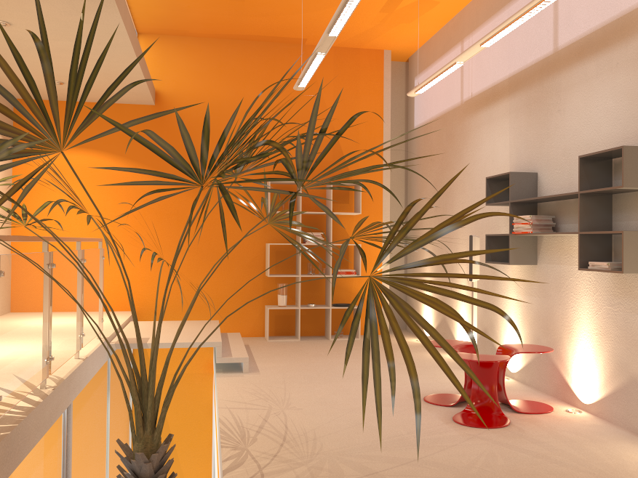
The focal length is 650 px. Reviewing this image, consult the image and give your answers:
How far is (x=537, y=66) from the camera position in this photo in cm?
547

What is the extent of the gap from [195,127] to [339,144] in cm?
189

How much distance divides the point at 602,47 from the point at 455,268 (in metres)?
3.23

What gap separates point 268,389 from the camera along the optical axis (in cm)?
542

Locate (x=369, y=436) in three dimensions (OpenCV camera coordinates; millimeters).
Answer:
(324, 1255, 4112)

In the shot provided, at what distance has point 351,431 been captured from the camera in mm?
4207

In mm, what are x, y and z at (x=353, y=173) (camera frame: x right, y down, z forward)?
(148, -285, 2791)

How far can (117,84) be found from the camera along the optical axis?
2516 millimetres

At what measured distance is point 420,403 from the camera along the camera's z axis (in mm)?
2043

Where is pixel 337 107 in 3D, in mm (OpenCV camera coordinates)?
(243, -1759, 8568)

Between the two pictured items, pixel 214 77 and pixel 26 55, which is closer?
pixel 26 55

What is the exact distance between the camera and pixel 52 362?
3.90 metres

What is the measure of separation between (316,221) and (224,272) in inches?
53.5

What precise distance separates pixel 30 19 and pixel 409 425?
418 cm

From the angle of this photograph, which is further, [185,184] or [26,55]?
[26,55]

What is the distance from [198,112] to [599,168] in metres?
5.30

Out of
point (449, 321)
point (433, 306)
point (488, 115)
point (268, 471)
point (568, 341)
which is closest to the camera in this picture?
point (433, 306)

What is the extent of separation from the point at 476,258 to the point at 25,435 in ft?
14.1

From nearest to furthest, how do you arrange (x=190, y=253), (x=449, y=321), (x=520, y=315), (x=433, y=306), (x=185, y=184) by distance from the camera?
(x=433, y=306) < (x=185, y=184) < (x=520, y=315) < (x=449, y=321) < (x=190, y=253)

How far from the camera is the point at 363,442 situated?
399cm

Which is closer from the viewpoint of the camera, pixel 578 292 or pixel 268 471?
pixel 268 471

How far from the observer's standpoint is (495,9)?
6.31 metres

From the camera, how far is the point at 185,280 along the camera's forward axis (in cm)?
822
